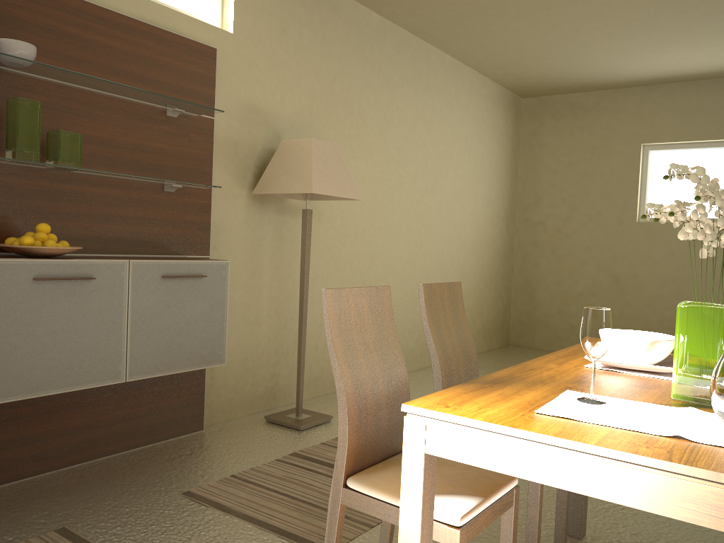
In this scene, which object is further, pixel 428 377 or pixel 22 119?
pixel 428 377

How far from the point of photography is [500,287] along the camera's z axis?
733 centimetres

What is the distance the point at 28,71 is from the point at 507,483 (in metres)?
2.53

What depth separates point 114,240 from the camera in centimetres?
319

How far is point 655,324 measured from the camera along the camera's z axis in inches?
264

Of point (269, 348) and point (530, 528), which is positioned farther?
point (269, 348)

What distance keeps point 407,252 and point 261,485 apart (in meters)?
3.03

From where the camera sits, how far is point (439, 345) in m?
2.35

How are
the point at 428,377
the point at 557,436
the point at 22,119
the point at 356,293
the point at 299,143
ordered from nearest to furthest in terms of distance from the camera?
the point at 557,436 < the point at 356,293 < the point at 22,119 < the point at 299,143 < the point at 428,377

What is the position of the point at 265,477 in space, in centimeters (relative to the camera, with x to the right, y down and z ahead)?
(-47, 100, 305)

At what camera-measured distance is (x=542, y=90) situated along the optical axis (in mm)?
7110

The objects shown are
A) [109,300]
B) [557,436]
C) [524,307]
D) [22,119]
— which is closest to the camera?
[557,436]

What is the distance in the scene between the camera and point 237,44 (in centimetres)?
383

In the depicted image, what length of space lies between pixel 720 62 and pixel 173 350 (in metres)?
5.58

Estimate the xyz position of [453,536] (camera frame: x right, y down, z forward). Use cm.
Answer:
(23, 68, 160)

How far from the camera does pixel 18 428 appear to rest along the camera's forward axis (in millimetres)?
2854

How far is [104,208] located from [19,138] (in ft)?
2.03

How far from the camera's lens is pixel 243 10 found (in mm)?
3854

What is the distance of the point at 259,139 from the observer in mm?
4032

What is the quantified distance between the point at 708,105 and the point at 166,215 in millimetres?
5651

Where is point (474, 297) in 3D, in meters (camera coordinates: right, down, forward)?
(1.22, 0.28, 6.78)

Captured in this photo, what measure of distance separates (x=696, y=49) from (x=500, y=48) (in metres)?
1.70

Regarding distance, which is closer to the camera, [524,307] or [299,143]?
[299,143]
